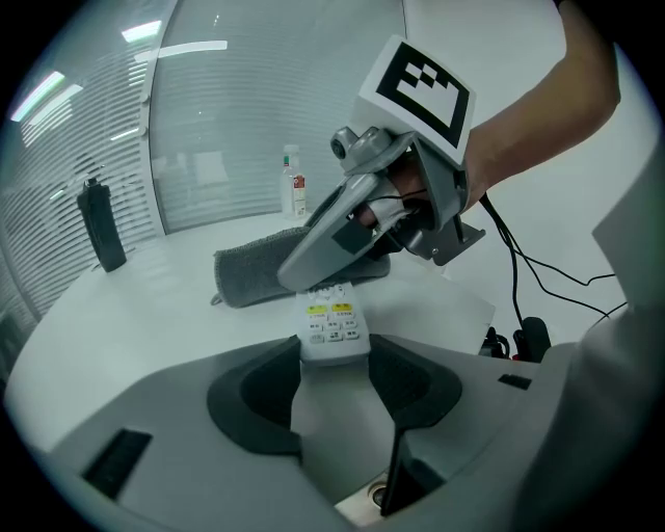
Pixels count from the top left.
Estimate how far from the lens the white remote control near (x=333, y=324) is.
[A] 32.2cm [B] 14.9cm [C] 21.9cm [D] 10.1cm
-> D
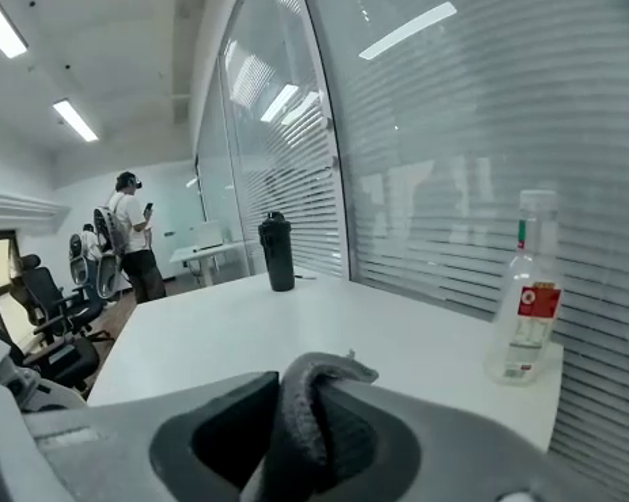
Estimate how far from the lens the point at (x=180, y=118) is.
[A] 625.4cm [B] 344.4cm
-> B
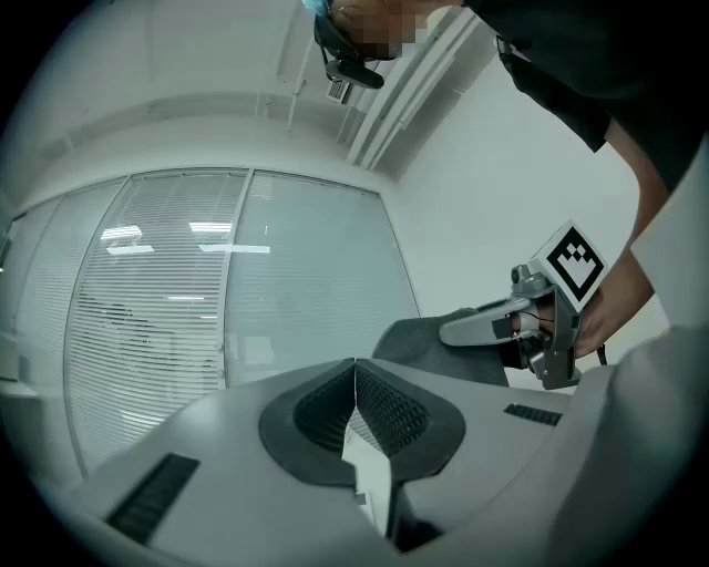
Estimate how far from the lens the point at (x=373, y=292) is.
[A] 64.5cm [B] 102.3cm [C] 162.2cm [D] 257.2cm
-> B
